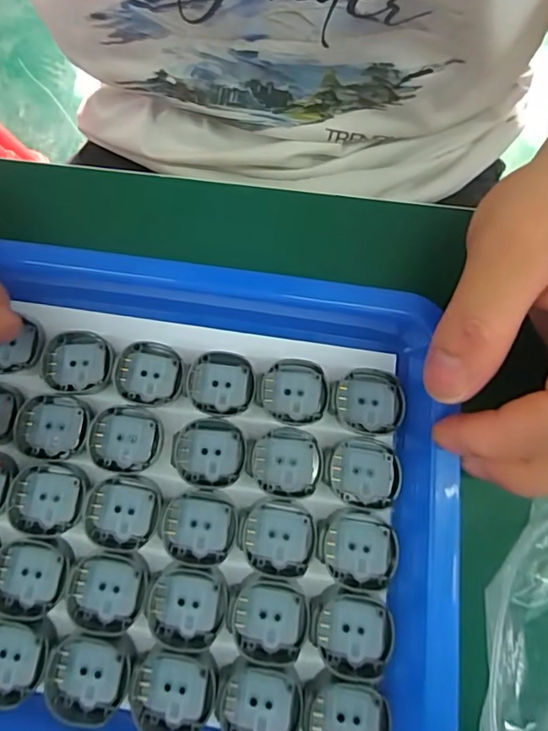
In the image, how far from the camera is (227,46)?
257mm

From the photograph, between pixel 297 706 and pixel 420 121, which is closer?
pixel 297 706

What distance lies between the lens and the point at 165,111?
1.081 feet

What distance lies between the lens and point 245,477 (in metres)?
0.209

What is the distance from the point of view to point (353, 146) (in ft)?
1.034

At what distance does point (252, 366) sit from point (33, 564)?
0.357 ft

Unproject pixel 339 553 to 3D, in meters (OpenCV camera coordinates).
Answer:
(0.023, 0.064, 0.208)

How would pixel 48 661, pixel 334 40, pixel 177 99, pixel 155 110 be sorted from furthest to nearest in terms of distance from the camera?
1. pixel 155 110
2. pixel 177 99
3. pixel 334 40
4. pixel 48 661

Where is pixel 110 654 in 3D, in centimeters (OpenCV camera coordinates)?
(-5.9, 9.7, 20.1)

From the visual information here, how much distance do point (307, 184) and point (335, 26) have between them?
115 mm

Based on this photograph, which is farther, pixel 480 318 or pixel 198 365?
pixel 198 365

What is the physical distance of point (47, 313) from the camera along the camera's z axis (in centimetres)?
21.1

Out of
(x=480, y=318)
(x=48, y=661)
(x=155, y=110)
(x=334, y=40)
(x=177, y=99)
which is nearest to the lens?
(x=480, y=318)

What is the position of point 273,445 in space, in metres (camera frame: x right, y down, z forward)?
(-0.001, 0.028, 0.212)

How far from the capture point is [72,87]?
996mm

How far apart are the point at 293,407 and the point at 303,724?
0.333 feet

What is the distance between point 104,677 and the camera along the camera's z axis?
200 mm

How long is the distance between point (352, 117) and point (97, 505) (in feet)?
0.826

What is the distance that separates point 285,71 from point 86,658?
11.37 inches

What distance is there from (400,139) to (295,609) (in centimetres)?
26.2

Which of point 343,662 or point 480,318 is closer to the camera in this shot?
point 480,318

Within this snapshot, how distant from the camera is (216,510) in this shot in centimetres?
20.8

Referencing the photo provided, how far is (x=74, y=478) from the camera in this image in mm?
207
